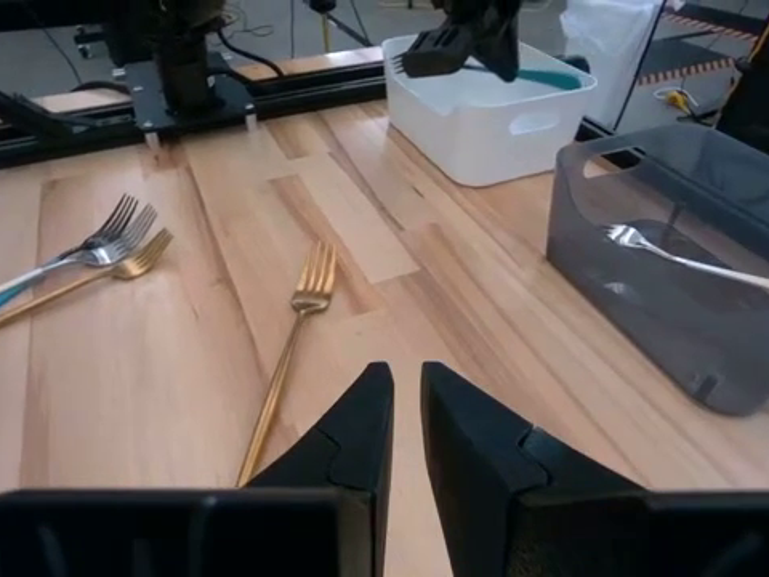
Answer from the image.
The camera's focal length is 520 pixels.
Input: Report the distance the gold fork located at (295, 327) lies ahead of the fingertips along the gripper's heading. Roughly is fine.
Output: ~220 mm.
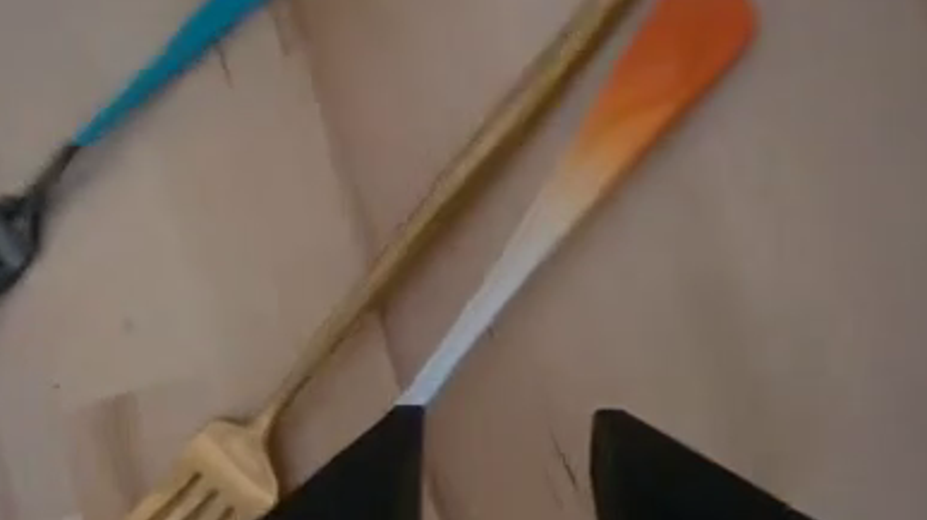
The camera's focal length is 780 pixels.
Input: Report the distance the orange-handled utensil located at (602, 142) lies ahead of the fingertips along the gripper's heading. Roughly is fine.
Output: ~66 mm.
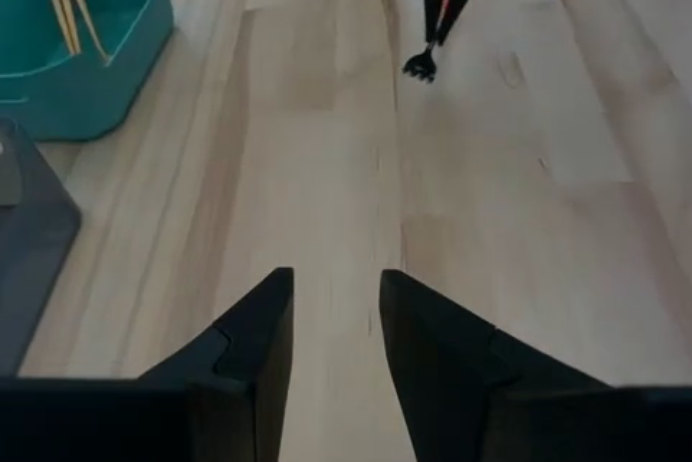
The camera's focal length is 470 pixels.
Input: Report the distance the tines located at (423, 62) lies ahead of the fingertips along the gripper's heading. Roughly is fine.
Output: ~260 mm.
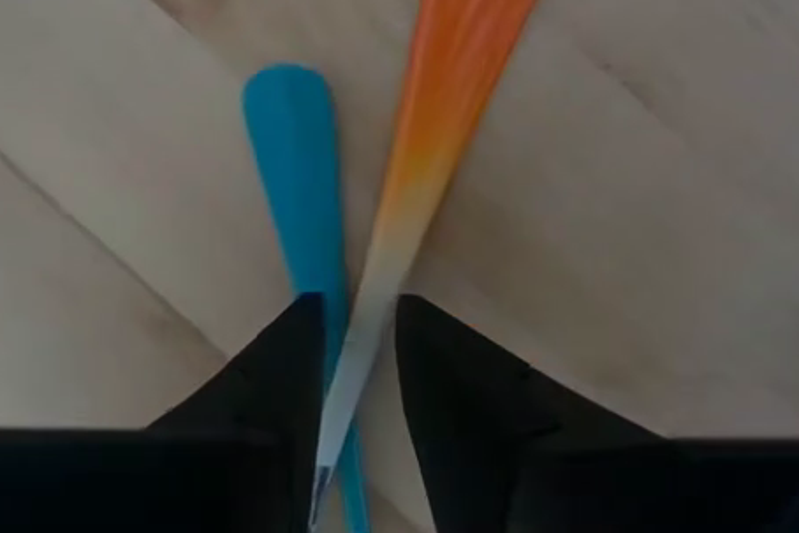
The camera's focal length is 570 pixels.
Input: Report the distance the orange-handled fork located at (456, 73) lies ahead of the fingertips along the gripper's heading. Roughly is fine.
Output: ~17 mm.
